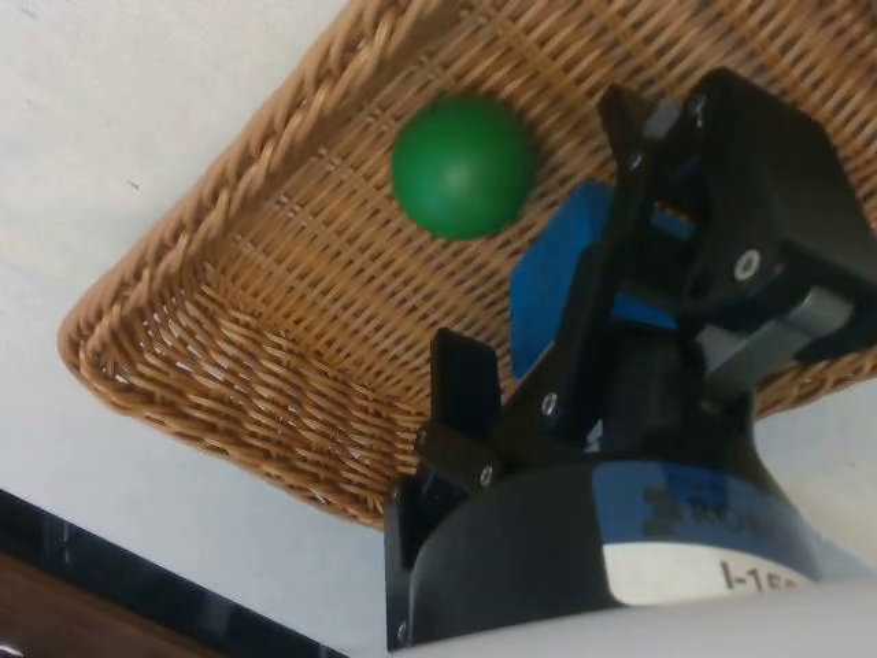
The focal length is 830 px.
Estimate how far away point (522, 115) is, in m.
0.264
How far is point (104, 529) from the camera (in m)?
0.543
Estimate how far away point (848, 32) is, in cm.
23.5
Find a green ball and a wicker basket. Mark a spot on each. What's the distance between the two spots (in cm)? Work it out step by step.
Green ball: at (463, 156), depth ≈ 24.2 cm
Wicker basket: at (263, 328), depth ≈ 34.8 cm
Offset in the image plane ≈ 9.4 cm
Depth offset = 34.8 − 24.2 = 10.6 cm
Straight-line distance = √(offset in the image plane² + depth offset²) = √(9.4² + 10.6²) = 14.2 cm
